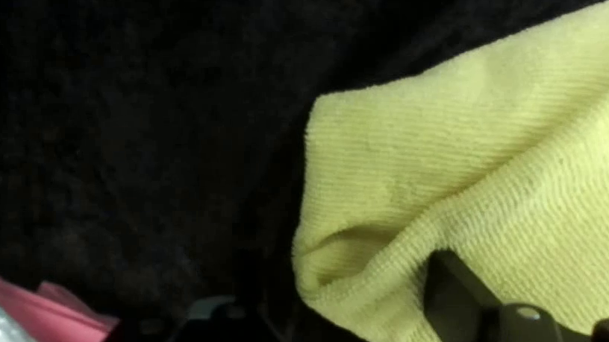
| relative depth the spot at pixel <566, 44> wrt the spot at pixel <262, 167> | -2.7 cm. |
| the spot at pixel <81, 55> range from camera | 17.9 cm. |
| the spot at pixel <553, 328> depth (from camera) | 12.4 cm. |
